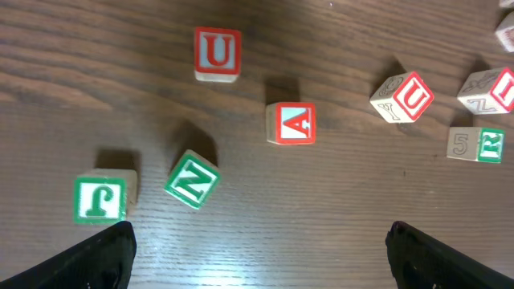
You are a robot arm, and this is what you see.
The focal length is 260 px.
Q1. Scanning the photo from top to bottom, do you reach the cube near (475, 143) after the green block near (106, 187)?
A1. no

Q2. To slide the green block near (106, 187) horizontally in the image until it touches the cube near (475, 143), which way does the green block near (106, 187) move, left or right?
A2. right

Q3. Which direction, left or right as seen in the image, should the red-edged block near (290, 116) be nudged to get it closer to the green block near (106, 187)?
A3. left

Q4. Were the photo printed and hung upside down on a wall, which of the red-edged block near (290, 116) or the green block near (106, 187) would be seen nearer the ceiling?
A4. the green block

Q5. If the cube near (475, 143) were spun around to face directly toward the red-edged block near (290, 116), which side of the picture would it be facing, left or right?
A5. left

